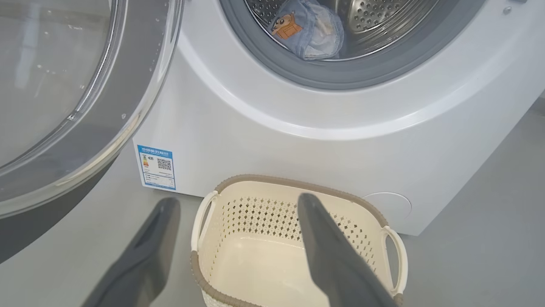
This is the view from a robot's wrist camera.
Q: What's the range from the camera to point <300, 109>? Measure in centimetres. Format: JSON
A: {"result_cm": 46.3}
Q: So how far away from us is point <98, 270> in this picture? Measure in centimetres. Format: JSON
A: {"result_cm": 47.5}
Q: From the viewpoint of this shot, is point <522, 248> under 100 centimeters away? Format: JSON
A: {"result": true}
